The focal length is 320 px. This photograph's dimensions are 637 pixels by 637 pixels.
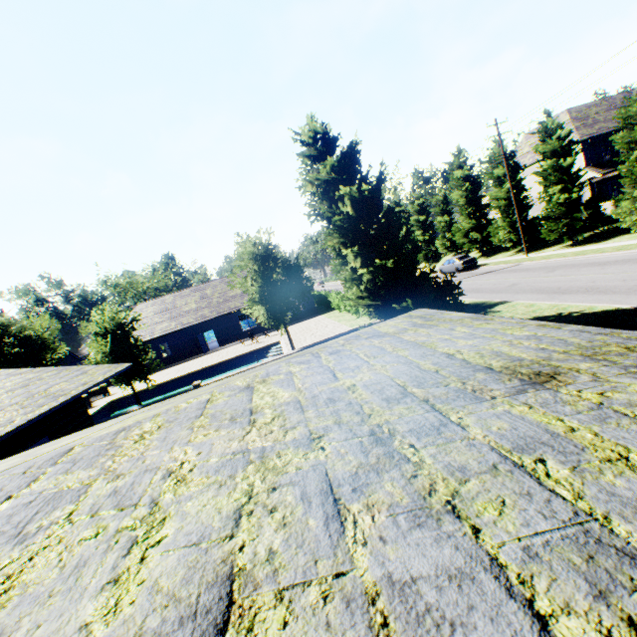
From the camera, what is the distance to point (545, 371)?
230cm

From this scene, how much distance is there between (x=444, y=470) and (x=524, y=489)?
0.91 feet

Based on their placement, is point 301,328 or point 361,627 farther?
point 301,328

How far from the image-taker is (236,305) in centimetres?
3681

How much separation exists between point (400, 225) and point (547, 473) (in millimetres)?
12671

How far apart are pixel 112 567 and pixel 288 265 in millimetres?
16793

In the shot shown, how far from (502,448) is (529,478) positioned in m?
0.22

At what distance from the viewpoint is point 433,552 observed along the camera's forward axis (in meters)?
0.94

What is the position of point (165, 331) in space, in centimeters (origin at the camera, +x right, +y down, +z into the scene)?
(-1697, 149, 3538)

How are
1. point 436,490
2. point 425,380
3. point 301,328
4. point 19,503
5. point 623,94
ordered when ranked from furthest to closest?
point 623,94 > point 301,328 > point 425,380 > point 19,503 > point 436,490

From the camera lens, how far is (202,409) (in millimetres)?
2408

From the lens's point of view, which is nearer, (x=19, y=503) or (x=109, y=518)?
(x=109, y=518)

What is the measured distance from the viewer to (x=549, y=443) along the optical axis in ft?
4.63

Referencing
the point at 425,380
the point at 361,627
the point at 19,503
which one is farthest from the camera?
the point at 425,380

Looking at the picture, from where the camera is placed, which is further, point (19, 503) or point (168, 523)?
point (19, 503)

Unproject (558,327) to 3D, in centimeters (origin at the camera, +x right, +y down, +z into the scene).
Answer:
(274, 11, 362)

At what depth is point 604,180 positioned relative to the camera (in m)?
30.4

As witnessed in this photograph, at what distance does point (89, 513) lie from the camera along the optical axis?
1.32m

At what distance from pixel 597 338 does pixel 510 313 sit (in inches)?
504

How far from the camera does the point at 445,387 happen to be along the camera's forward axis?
2236 mm

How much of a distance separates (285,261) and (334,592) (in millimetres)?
18518

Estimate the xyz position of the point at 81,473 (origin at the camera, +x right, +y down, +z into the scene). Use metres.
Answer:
(-1.25, 0.81, 1.67)

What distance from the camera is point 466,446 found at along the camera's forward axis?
4.82ft
